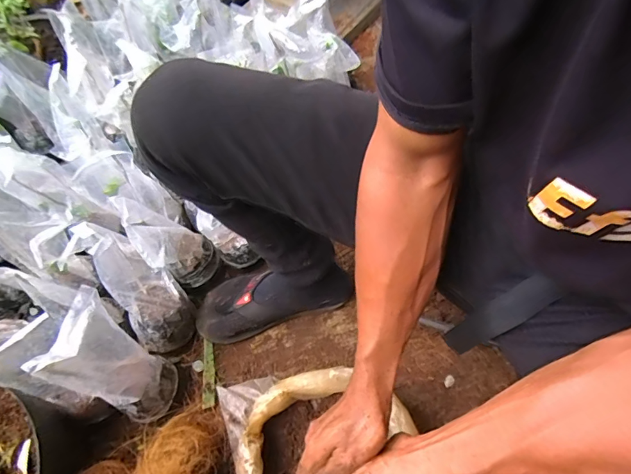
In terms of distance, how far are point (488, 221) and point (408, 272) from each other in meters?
0.092

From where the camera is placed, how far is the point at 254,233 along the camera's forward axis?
489 millimetres

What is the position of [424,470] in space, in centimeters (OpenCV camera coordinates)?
(9.3, 19.8, 35.0)

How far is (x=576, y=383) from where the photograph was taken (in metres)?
0.293

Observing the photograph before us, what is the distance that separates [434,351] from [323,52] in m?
0.522

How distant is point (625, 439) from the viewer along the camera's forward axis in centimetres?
26.6

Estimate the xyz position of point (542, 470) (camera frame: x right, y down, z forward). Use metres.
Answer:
(0.162, 0.167, 0.297)

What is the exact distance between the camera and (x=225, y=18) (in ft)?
2.776

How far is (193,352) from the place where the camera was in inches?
26.92

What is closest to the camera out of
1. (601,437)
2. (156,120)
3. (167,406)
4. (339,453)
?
(601,437)

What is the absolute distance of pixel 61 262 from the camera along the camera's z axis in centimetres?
59.9

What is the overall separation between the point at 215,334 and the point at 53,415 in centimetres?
25.2

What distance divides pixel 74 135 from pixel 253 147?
1.575 feet

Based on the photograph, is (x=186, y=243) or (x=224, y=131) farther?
(x=186, y=243)

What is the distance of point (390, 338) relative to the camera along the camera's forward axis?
1.232 ft

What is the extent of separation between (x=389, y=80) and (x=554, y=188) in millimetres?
122

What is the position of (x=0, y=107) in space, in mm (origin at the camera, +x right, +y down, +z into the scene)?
(-630, -259, 818)

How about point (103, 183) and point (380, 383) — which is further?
point (103, 183)

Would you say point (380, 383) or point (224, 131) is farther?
point (380, 383)

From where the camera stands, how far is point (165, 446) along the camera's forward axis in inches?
21.53

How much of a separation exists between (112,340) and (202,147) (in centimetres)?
34.9

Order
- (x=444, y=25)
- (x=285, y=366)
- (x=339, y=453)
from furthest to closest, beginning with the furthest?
(x=285, y=366), (x=339, y=453), (x=444, y=25)

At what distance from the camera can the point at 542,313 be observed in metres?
0.375
